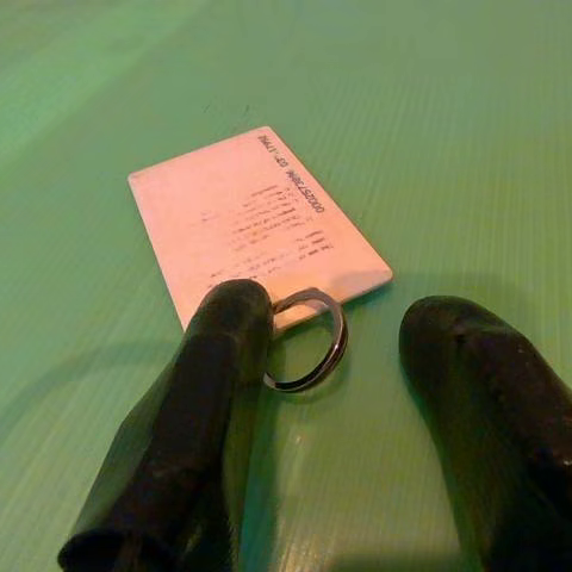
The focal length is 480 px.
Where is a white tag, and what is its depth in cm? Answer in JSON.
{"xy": [252, 219], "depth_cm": 13.6}
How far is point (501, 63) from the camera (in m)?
0.187
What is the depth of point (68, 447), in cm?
11.2
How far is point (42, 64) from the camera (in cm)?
24.0
